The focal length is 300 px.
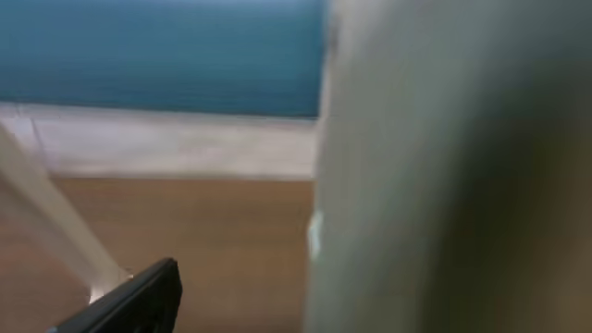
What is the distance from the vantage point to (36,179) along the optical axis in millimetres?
152

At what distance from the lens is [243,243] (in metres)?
0.304

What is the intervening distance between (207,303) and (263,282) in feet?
0.161

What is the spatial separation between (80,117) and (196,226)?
0.187 m

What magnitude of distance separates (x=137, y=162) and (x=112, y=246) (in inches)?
4.91

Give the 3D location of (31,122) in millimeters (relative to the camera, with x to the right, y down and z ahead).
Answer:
(-298, -53, 344)

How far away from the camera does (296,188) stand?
0.385m

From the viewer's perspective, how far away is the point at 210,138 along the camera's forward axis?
0.374 metres

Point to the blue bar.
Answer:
(158, 55)

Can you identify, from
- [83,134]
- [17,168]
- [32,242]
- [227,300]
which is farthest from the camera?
[83,134]

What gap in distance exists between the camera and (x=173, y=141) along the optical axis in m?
0.372

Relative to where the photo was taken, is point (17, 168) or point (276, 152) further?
point (276, 152)

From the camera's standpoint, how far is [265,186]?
0.385m

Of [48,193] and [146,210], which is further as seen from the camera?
[146,210]

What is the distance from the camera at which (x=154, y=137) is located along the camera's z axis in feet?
1.203

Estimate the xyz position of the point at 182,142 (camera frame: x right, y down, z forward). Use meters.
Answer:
(-0.136, -0.032, 0.373)

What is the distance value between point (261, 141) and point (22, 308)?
26.7 cm

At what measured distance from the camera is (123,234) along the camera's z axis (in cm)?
30.5
